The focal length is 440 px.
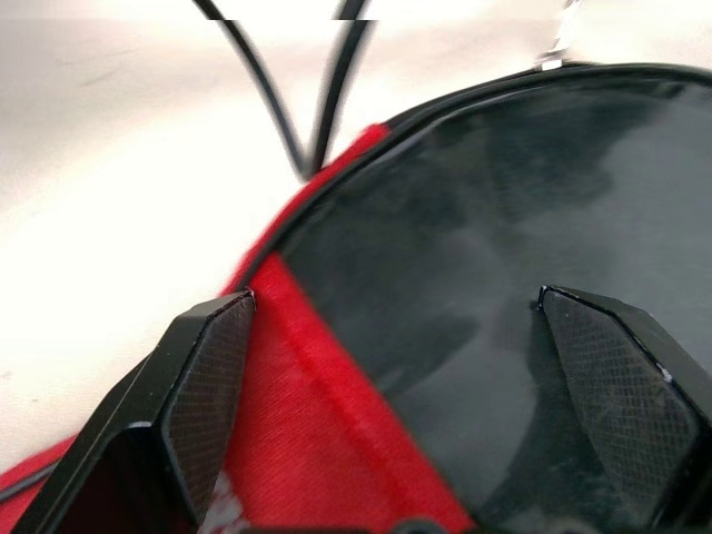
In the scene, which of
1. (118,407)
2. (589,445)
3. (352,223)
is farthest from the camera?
(352,223)

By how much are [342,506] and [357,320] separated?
3.9 cm

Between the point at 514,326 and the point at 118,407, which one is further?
the point at 514,326

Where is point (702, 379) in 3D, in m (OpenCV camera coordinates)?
(0.051, 0.016, 0.063)

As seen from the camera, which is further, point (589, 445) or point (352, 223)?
point (352, 223)

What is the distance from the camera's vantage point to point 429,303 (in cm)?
10.5

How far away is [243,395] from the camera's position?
3.78 inches

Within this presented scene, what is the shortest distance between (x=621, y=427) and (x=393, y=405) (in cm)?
4.1

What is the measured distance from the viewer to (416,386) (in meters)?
0.095

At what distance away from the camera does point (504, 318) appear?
0.104m

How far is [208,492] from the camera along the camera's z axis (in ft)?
0.243

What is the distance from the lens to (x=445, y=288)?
0.108 metres

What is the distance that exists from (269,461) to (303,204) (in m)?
0.062

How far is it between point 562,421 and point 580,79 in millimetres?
110

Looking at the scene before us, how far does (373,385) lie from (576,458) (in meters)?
0.043

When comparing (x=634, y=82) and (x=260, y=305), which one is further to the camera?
(x=634, y=82)

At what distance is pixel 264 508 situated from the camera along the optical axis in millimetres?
88

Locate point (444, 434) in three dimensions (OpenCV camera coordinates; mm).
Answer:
(19, 34, 89)

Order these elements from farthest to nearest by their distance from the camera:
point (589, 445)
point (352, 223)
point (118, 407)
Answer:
point (352, 223) > point (589, 445) > point (118, 407)

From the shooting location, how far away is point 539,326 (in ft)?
0.336

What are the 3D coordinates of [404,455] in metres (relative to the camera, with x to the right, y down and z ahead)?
(0.011, 0.037, 0.086)

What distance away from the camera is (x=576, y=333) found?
0.285ft

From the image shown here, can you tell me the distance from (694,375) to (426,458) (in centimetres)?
4.8
